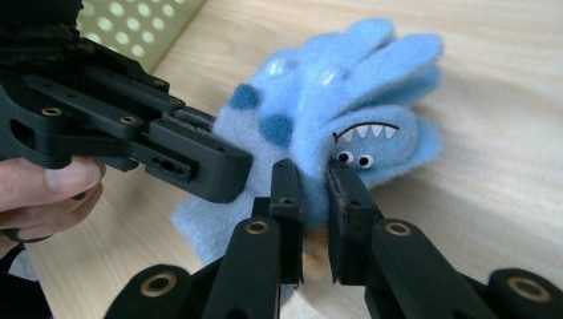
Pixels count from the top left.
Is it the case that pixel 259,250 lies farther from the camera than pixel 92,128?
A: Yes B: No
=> B
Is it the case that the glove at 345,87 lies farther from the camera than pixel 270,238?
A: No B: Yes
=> B
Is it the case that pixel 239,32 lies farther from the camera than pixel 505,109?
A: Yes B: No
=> A
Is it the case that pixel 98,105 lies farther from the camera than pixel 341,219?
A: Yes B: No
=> A
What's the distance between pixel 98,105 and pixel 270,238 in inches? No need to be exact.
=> 3 inches
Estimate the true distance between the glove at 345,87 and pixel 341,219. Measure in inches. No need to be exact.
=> 2 inches
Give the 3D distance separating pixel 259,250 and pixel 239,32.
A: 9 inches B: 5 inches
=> A
